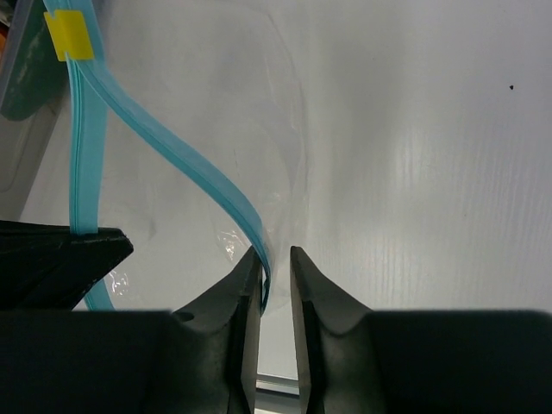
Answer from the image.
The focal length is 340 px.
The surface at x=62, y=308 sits 17.9 centimeters from the camera.
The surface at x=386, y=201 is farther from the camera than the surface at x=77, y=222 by 9.6 centimeters.
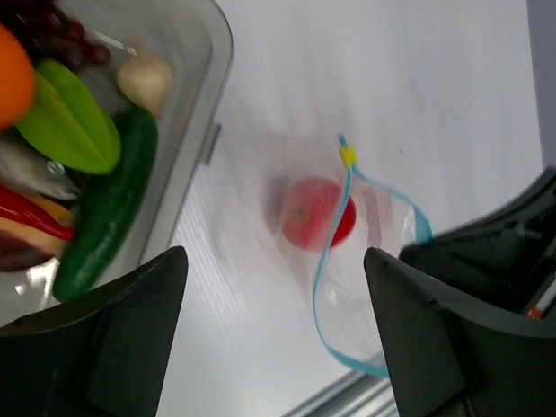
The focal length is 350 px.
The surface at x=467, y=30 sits 51.8 centimeters from the camera.
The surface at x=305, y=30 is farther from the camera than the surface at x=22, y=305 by 9.8 centimeters.
